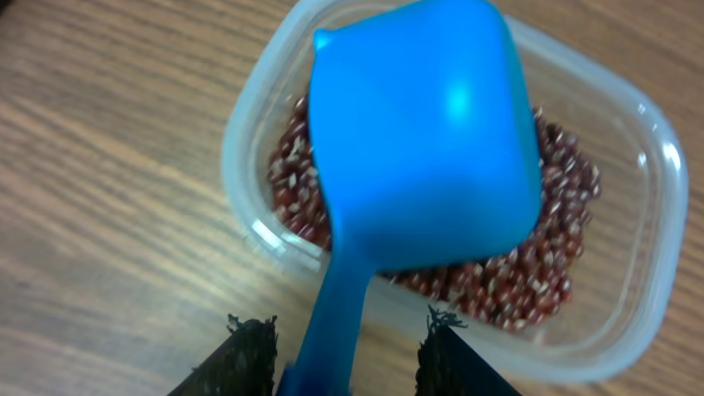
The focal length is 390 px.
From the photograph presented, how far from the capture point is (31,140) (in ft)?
0.592

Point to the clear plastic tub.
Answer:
(657,263)

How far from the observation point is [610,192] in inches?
8.53

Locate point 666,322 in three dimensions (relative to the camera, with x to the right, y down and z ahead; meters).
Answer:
(0.171, 0.068, 0.206)

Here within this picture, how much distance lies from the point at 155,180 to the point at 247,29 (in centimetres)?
9.3

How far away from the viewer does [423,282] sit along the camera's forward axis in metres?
0.143

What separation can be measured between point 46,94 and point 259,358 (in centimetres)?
18.8

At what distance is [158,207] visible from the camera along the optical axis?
18.2cm

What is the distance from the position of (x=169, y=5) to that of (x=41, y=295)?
0.154 metres

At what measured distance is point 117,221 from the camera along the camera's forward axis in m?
0.178

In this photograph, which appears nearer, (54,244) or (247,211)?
(247,211)

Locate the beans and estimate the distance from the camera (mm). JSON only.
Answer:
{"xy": [553, 286], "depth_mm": 158}

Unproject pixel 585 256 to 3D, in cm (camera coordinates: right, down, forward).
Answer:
(12.7, 3.2, 20.7)

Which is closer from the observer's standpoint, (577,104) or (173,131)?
(577,104)

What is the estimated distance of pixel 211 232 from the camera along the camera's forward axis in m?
0.183

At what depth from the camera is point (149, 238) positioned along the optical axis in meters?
0.179

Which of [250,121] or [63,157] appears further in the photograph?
[63,157]

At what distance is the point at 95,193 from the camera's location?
0.589ft

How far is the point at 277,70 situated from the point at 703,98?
270 millimetres

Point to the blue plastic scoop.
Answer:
[422, 143]
